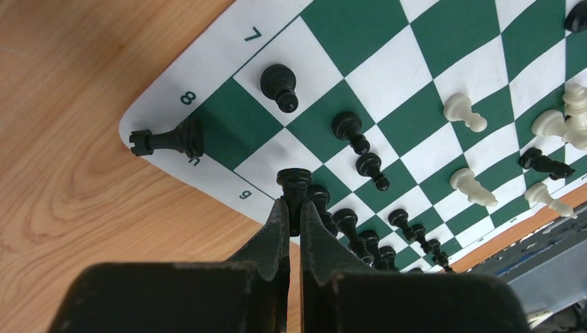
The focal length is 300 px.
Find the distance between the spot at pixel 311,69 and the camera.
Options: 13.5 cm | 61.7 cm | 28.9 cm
13.5 cm
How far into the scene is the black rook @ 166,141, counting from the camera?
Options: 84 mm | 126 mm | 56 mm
126 mm
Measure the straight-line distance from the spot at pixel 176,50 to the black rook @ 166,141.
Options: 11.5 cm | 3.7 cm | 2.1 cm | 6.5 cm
3.7 cm
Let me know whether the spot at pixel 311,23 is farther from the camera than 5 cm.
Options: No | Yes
Yes
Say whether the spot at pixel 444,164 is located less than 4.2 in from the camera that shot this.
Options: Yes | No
No
